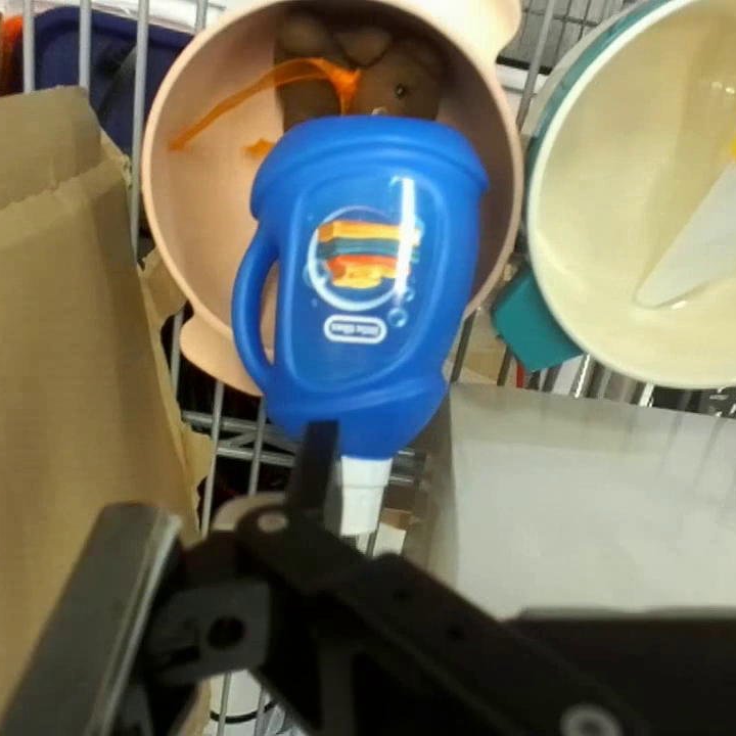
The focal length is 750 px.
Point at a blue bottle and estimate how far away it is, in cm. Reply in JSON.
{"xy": [371, 182], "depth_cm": 21.6}
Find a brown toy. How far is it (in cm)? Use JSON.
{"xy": [395, 57], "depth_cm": 23.5}
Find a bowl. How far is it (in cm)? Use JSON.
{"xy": [644, 103], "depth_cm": 25.3}
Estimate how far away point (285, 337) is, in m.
0.223
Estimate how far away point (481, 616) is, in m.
0.086
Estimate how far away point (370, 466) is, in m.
0.226
